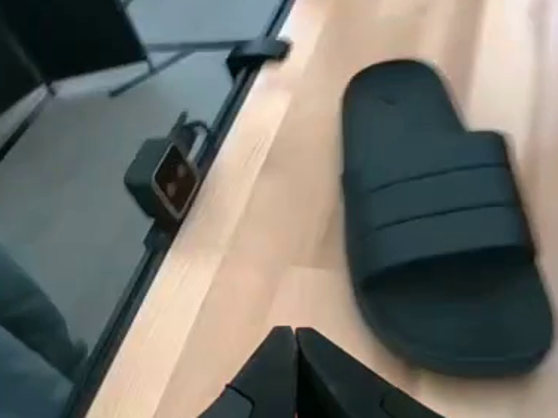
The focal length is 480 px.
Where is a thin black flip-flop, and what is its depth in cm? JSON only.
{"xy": [453, 299], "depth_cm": 24.6}
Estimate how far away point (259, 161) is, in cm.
39.0
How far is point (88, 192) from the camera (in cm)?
178.2
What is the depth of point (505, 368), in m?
0.23
